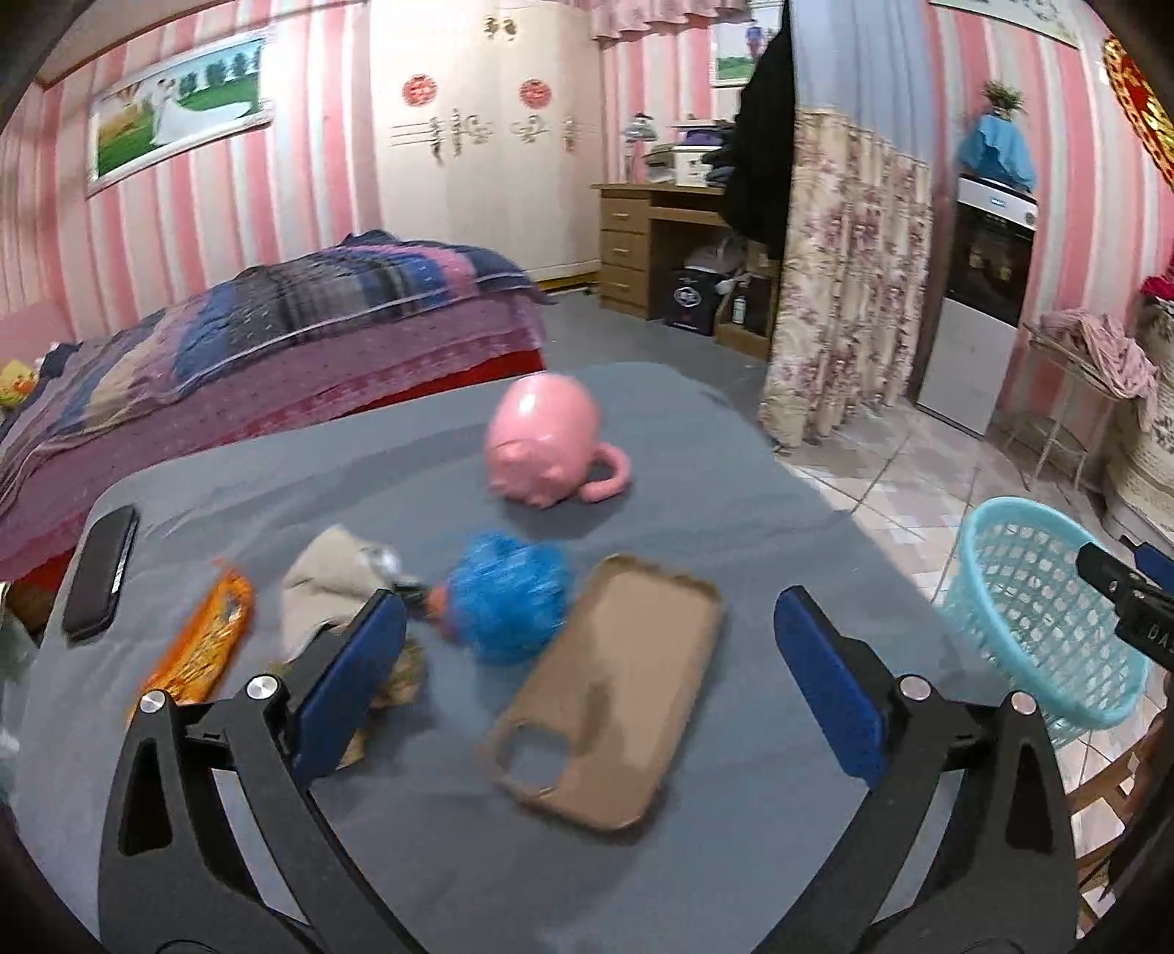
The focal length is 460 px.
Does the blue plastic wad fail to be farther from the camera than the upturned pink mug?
Yes.
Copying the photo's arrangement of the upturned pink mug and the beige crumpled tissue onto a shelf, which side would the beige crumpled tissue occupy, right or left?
Left.
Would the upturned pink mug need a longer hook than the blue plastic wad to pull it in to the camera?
Yes.
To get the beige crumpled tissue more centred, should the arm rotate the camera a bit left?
Yes.
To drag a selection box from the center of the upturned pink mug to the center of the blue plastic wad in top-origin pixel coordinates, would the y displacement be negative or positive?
Positive.
